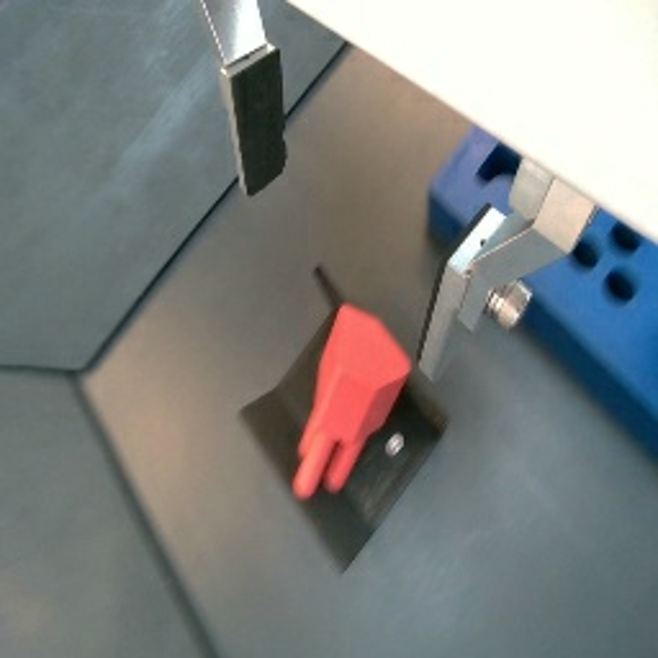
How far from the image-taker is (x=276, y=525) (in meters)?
0.330

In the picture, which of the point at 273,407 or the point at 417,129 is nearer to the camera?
the point at 273,407

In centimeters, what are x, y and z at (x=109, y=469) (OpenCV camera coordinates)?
(-19.5, 9.7, 36.6)

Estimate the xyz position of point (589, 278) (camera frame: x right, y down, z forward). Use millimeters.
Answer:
(180, -25, 267)

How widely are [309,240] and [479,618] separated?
26.7 centimetres

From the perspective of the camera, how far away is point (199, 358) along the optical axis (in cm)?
37.8

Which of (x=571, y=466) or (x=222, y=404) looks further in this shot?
(x=222, y=404)

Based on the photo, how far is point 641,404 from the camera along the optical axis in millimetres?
249

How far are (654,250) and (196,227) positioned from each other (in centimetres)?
37.9

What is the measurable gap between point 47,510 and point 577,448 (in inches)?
16.49

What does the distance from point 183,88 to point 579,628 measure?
1.493 feet

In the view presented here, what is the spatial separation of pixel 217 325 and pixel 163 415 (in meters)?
0.081

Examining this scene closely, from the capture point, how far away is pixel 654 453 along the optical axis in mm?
273

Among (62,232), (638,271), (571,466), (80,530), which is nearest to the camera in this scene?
(638,271)

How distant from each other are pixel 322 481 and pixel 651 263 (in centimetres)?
25.2

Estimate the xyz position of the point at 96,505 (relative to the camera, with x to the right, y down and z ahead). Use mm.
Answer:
(-195, 114, 344)

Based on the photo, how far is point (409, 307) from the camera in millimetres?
342

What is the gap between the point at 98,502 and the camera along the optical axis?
1.137 ft

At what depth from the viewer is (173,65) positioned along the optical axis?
1.206 ft

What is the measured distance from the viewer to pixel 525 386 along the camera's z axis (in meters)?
0.308

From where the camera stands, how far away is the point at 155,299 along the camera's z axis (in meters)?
0.403

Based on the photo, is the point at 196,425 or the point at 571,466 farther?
the point at 196,425

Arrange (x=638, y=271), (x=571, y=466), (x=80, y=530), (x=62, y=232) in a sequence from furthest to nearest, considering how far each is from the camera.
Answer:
(x=62, y=232) → (x=80, y=530) → (x=571, y=466) → (x=638, y=271)
